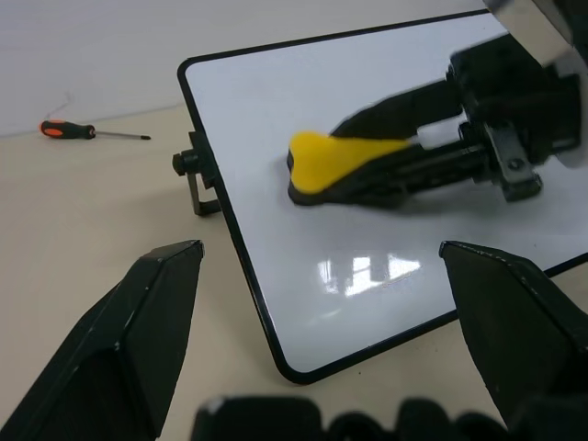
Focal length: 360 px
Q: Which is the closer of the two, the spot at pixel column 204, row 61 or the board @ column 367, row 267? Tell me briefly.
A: Should be the board @ column 367, row 267.
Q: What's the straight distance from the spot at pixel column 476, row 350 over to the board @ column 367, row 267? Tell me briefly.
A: My estimate is 10.4 centimetres.
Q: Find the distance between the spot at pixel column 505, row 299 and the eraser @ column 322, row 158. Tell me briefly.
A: It's about 13.1 centimetres.
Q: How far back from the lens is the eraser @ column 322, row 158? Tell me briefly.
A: 19.3 centimetres or so.
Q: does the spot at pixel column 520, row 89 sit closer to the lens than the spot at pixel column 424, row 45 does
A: yes
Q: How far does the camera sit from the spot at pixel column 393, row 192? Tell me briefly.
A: Looks like 17.9 centimetres.
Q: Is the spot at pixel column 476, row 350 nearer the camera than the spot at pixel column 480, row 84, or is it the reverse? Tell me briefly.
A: The spot at pixel column 476, row 350 is closer.
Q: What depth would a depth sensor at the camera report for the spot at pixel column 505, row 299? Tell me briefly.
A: Close to 7.6 centimetres.
